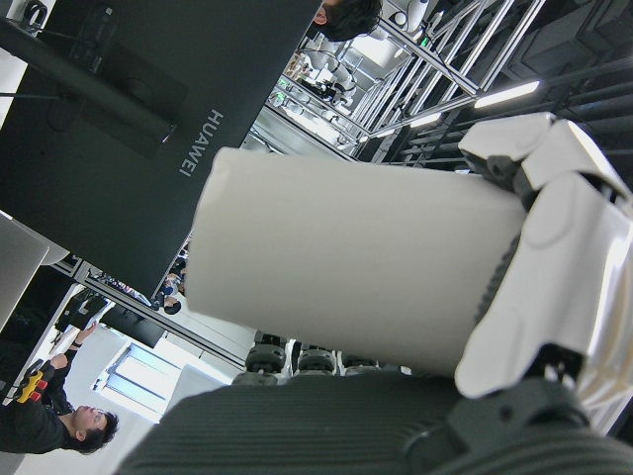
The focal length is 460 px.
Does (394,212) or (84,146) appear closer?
(394,212)

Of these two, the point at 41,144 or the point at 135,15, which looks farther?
the point at 41,144

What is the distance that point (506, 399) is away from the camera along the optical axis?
86mm

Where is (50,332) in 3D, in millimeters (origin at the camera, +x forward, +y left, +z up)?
(2196, 1286, -440)

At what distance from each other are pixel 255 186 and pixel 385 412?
2.74 inches

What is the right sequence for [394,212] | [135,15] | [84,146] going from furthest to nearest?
[84,146], [135,15], [394,212]

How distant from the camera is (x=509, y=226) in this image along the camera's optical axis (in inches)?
4.67

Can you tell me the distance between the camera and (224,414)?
10.5 cm

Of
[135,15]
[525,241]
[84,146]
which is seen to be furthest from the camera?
[84,146]

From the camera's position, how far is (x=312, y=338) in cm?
13.8

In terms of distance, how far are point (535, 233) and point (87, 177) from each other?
2.354ft

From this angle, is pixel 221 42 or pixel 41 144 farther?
pixel 41 144

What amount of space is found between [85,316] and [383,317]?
8.008 feet

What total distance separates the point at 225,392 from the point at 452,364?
0.062 metres

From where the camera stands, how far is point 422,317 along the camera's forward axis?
0.121 m

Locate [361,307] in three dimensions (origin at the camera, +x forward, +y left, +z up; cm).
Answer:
(12.4, -1.2, -1.8)

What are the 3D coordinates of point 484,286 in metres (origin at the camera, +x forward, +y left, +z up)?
(0.117, -0.042, -0.012)

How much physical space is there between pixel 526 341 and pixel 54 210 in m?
0.770

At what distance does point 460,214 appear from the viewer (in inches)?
4.79

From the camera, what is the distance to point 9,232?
0.788 m

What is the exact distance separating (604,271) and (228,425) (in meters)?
0.084

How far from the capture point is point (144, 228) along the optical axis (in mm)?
709

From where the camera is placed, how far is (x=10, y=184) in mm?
704
